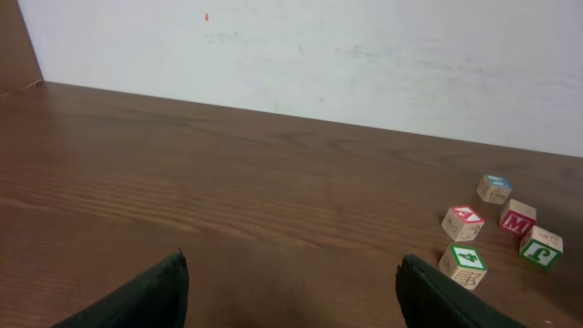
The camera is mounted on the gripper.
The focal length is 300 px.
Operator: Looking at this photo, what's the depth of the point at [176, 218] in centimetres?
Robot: 33.6 cm
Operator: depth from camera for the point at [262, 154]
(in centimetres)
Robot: 47.4 cm
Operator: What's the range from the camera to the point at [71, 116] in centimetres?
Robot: 50.9 cm
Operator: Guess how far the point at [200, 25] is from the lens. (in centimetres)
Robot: 53.4 cm
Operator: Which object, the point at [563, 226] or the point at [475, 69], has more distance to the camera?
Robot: the point at [475, 69]
